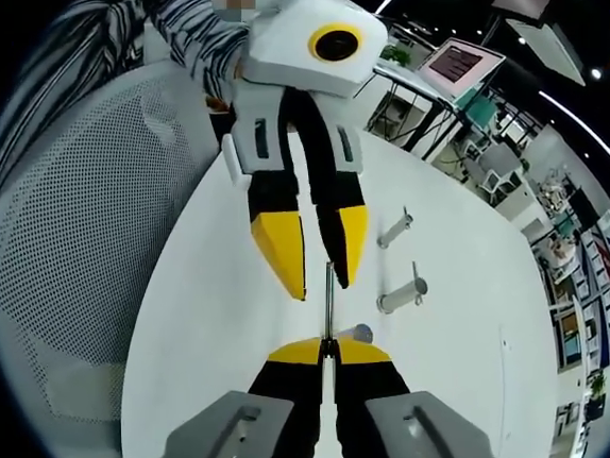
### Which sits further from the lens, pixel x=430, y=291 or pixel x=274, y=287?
pixel x=430, y=291

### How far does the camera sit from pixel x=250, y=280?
21.9 cm

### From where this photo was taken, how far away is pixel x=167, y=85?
19.0 cm

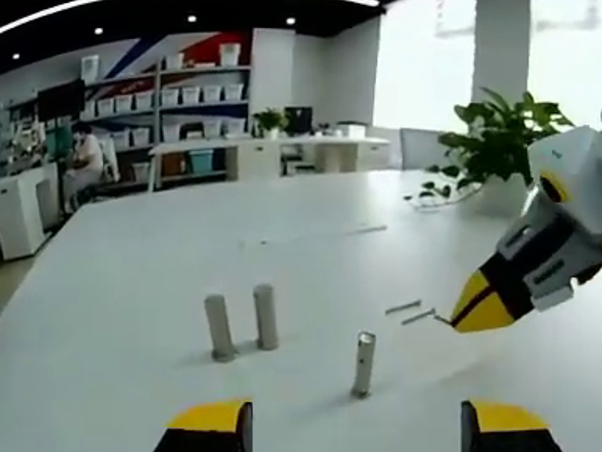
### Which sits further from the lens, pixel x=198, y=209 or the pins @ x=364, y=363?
pixel x=198, y=209

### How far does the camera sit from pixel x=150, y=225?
71.1 cm

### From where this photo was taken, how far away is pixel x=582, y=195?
13.9 cm

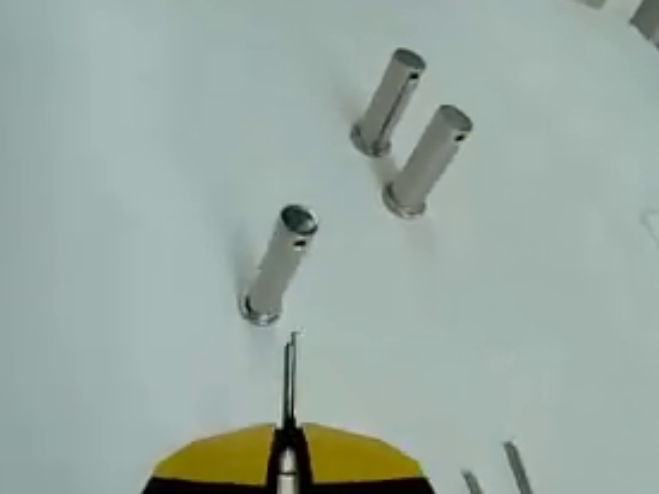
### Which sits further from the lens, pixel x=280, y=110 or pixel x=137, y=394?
pixel x=280, y=110

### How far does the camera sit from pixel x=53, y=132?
23.2 cm

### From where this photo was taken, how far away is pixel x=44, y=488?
14.4 cm

